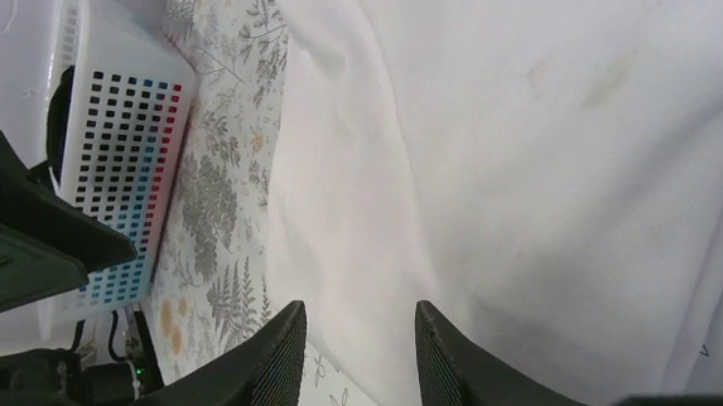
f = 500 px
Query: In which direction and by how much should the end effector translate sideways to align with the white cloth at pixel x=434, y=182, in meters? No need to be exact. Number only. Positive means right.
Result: +0.03
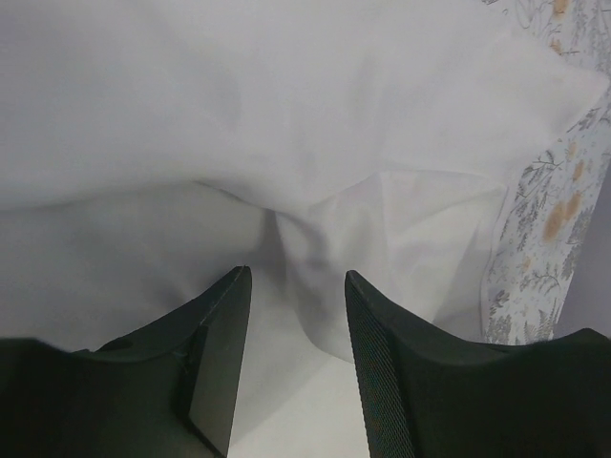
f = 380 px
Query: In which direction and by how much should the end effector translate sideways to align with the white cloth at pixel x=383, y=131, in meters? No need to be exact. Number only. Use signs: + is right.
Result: +0.04
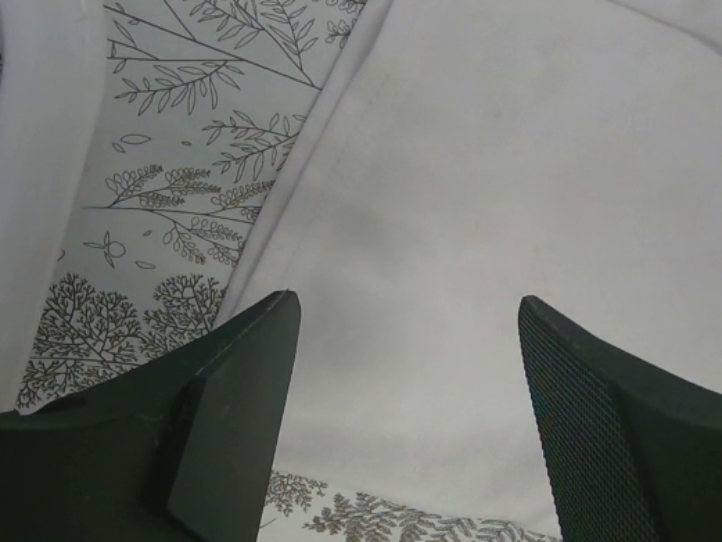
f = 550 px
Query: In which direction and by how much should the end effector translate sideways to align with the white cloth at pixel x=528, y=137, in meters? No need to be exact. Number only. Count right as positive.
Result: +0.05
